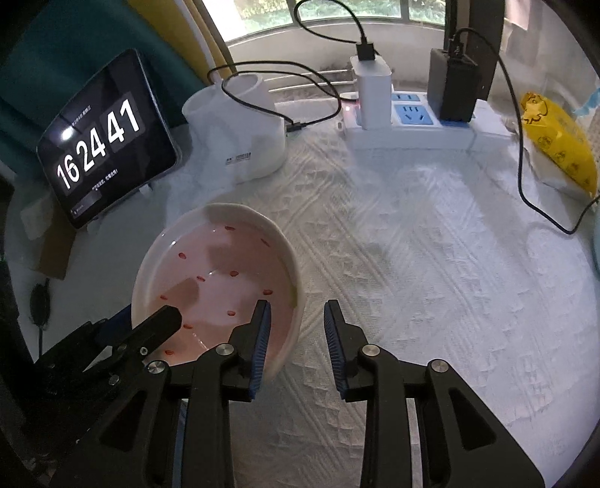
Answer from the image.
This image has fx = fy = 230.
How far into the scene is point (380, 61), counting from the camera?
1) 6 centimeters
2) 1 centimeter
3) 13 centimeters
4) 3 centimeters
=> 3)
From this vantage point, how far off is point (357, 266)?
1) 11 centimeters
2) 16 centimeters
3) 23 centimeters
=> 2)
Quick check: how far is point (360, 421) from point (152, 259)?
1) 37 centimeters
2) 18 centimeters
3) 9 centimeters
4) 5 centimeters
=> 2)
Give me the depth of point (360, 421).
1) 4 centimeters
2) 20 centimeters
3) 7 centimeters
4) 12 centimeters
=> 4)
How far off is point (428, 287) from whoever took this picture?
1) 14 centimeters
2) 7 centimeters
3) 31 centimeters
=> 1)
